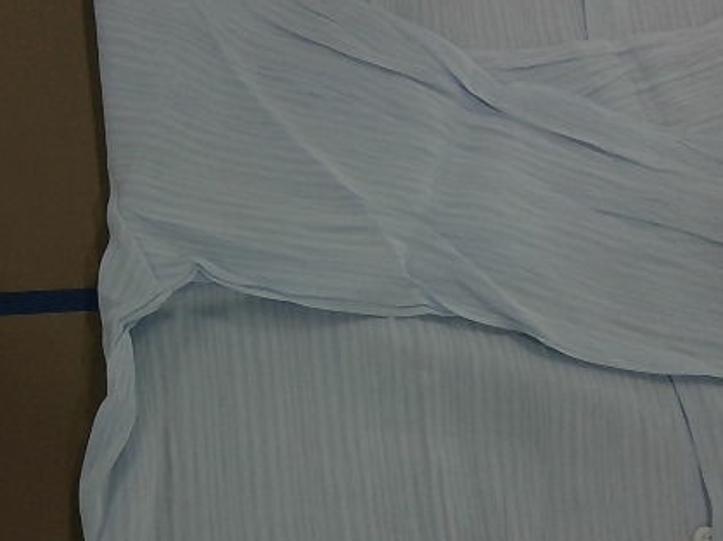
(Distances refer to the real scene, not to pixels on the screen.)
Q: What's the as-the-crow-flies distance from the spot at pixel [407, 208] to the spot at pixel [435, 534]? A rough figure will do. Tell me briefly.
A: Straight line: 14cm.
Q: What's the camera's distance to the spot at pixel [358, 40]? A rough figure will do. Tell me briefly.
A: Maybe 40cm.
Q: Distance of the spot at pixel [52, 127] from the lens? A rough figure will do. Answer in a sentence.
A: I'd say 35cm.
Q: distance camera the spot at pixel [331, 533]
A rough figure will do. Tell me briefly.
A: Depth: 32cm.
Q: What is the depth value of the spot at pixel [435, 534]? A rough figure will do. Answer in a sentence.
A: I'd estimate 33cm.
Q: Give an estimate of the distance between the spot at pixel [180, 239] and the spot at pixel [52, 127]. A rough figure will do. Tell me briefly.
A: approx 8cm
